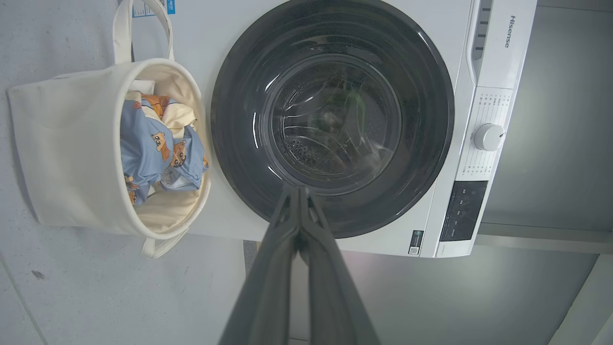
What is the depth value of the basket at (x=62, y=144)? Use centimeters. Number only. 31.5
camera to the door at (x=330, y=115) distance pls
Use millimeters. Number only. 517
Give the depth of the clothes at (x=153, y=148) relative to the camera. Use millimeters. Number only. 347
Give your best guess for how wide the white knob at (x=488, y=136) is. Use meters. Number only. 0.052
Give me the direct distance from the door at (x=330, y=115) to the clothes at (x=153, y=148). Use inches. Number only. 13.4
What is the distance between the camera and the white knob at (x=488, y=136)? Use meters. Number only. 0.454
